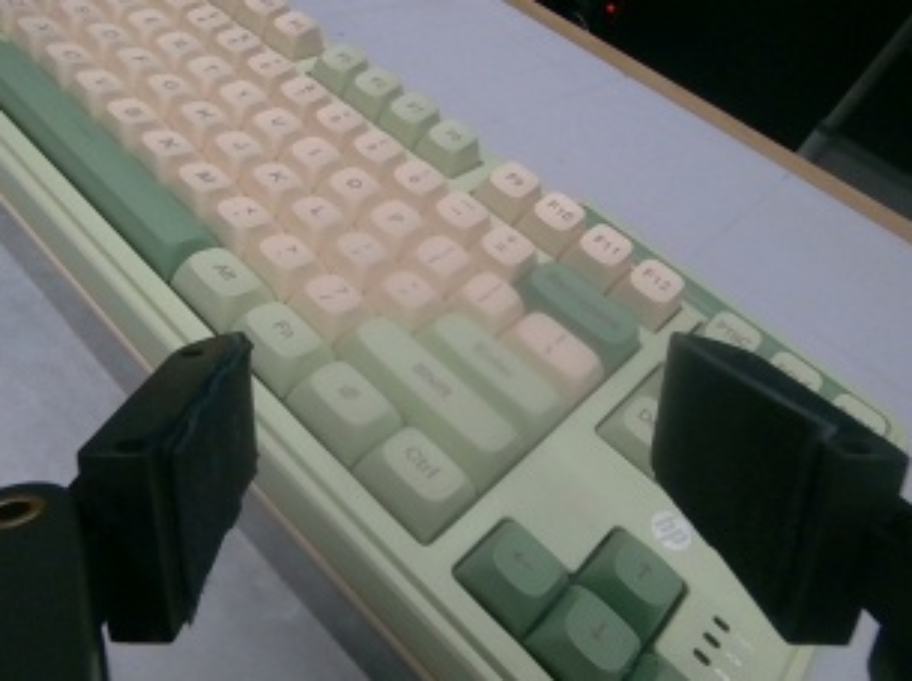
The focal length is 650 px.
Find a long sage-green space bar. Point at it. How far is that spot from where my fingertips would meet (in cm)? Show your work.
Where the fingertips would meet: at (453, 396), depth ≈ 11.2 cm
Long sage-green space bar: at (162, 231), depth ≈ 16.9 cm
Forward = object depth - fingertip depth = 16.9 - 11.2 = 5.7 cm
Right of the fingertips ≈ -7.1 cm
Down from the fingertips ≈ -4.0 cm
Total distance = √(forward² + right² + down²) = √(5.7² + (-7.1)² + (-4.0)²) = 9.9 cm
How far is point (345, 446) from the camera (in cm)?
14.4
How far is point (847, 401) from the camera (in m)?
0.176
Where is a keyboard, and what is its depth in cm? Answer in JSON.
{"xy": [255, 195], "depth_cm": 19.3}
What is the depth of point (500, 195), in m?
0.212
